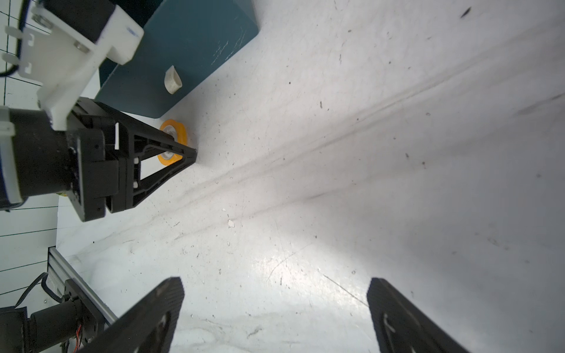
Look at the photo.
Of the point at (x=440, y=189) and the point at (x=193, y=63), the one nearer the lens is the point at (x=440, y=189).
The 3D distance between the point at (x=184, y=81) and the point at (x=193, y=63) comes to 2.6cm.
The nearer to the camera, of the point at (x=225, y=181) and the point at (x=330, y=275), is the point at (x=330, y=275).
The camera depth at the point at (x=184, y=81) is 21.6cm.
The real-world distance between the point at (x=440, y=189) and the point at (x=225, y=181) is approximately 16.9cm.
The point at (x=330, y=275) lies at a distance from the point at (x=351, y=287) of about 1.5cm.
Looking through the camera, the point at (x=85, y=18) is about 12.3cm away.
In camera coordinates, the point at (x=351, y=287) has a depth of 13.3cm.
